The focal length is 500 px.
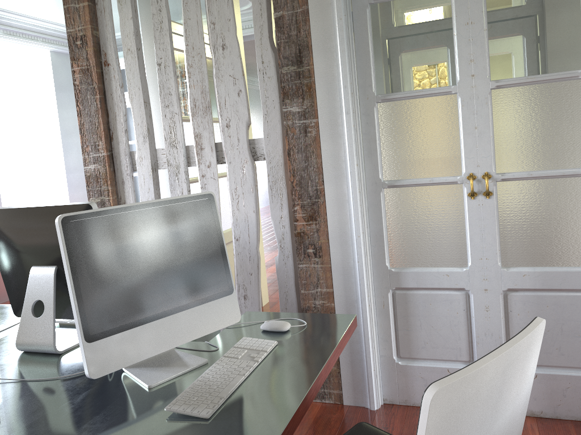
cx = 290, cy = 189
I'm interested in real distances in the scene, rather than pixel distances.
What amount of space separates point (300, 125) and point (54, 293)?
4.41 ft

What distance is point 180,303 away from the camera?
143cm

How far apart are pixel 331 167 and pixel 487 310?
3.23ft

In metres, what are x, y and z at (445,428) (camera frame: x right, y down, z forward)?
(0.27, 0.41, 0.87)

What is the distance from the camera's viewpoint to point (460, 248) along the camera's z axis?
92.3 inches

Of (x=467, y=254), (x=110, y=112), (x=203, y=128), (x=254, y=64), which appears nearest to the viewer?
(x=467, y=254)

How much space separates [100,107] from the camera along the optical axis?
2.88 m

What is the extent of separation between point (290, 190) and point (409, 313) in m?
0.85

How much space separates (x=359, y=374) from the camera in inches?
99.2

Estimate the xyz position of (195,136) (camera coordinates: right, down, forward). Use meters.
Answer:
(-0.52, -0.29, 2.74)

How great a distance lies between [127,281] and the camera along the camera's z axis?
52.8 inches

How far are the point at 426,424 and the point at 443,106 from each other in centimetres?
173

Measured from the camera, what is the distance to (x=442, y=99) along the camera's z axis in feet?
7.55

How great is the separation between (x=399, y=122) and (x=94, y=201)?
1815mm

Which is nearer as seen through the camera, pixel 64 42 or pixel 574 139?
pixel 574 139

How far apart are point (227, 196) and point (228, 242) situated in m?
0.37

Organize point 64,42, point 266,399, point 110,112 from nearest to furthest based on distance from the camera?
1. point 266,399
2. point 110,112
3. point 64,42

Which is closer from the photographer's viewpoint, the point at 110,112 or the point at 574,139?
the point at 574,139

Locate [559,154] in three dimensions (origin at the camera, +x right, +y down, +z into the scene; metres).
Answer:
(1.16, -0.15, 2.16)

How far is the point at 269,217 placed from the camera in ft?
32.4

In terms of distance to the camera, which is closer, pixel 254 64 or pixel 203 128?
pixel 203 128

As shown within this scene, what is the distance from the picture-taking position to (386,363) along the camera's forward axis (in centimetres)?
251

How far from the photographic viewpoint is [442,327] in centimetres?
241
